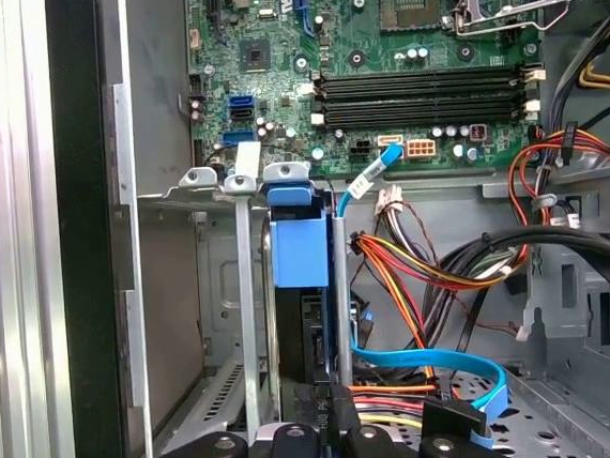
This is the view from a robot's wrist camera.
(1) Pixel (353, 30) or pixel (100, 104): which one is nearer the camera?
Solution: pixel (100, 104)
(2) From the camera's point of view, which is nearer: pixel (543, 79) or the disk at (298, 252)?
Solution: the disk at (298, 252)
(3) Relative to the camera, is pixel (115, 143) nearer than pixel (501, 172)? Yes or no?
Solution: yes
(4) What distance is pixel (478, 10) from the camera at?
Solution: 28.9 cm
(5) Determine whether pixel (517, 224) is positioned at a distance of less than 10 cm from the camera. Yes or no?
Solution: no
